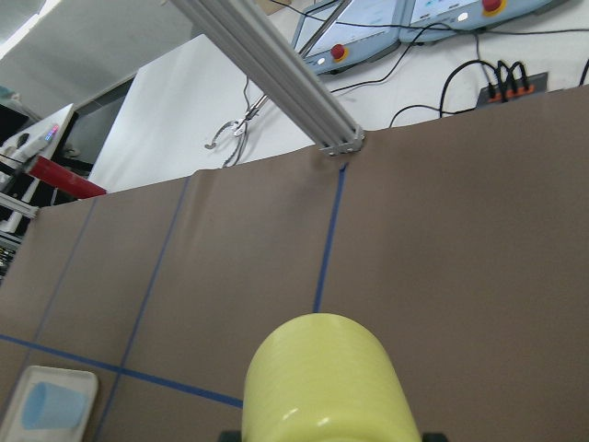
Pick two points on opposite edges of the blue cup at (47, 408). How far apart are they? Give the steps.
Actual size ≈ 10.0 cm
Endpoints: (26, 402), (80, 418)
Size in pixels = sqrt((80 - 26)^2 + (418 - 402)^2) = 56 px
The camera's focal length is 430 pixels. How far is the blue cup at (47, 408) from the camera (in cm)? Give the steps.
Depth = focal length * actual size / size in pixels = 430 * 10.0 / 56 = 76.8 cm
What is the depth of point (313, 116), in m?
0.578
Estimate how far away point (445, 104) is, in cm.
70.2
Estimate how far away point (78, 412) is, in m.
0.745
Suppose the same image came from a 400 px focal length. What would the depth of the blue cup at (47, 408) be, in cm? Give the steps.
Depth = focal length * actual size / size in pixels = 400 * 10.0 / 56 = 71.4 cm
